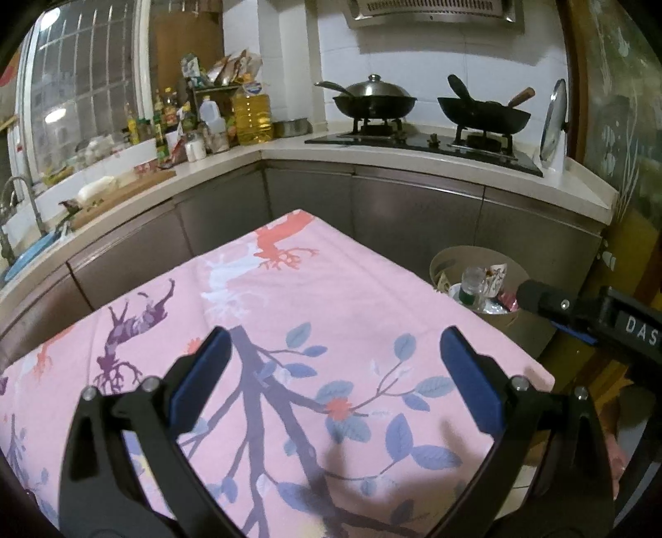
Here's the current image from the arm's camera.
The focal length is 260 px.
### If I drew a straight line from the big oil jug seen at (253, 113) to pixel (245, 215), how long would it be?
As the crow flies, the big oil jug seen at (253, 113) to pixel (245, 215) is 48.6cm.

### Which is more close to camera, the pink floral tablecloth seen at (331, 298) or pixel (322, 107)?
Depth-wise, of the pink floral tablecloth seen at (331, 298) and pixel (322, 107), the nearer is the pink floral tablecloth seen at (331, 298).

### Distance of pixel (444, 397) from the lens?
Pixel (444, 397) sits 23.4cm from the camera.

### Give me the range from the camera to pixel (498, 347).
In this image, the depth of pixel (498, 347) is roughly 26.7cm.

### What's the range from the camera to the pink cloth seen at (290, 331)?
In this image, the depth of the pink cloth seen at (290, 331) is roughly 31.8cm.

### Is the counter seen at (232, 165) in excess of 100cm from the lens? Return a boolean.
false

